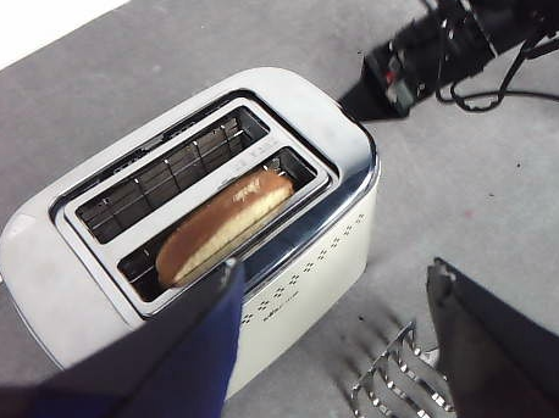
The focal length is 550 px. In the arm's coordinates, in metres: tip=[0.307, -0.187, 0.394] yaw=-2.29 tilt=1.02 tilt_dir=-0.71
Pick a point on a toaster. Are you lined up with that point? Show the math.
Toaster: pixel (49, 263)
Where the gripper would land if lowered straight down: below the picture
Error right in the picture: about -0.184 m
Error up in the picture: about 0.109 m
Picture right, in the arm's axes = (cos(yaw), sin(yaw)) = (cos(-2.29), sin(-2.29)) = (-0.659, -0.752)
Picture up, in the arm's axes = (-sin(yaw), cos(yaw)) = (0.752, -0.659)
Move = error right * picture right + error up * picture up = -0.184 * (-0.659, -0.752) + 0.109 * (0.752, -0.659) = (0.203, 0.067) m
New position = tip + move = (0.307, -0.187) + (0.203, 0.067) = (0.510, -0.120) m
Distance to move = sqrt(0.203^2 + 0.067^2) = 0.214 m
Lined up (within 0.02 m)? 0.214 >= 0.02, so no
